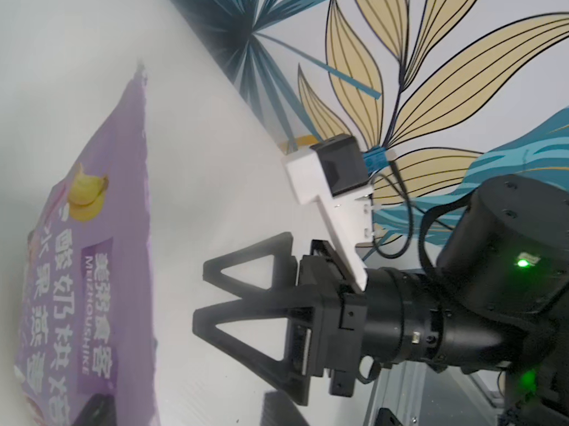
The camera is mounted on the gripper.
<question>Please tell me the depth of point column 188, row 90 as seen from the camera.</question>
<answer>Around 479 millimeters</answer>
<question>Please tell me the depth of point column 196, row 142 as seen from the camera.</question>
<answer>Around 462 millimeters</answer>
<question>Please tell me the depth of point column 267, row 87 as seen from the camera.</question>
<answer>Around 587 millimeters</answer>
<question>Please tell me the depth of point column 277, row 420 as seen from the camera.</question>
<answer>Around 86 millimeters</answer>
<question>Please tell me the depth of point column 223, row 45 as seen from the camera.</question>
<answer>Around 569 millimeters</answer>
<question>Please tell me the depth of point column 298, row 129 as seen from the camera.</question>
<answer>Around 611 millimeters</answer>
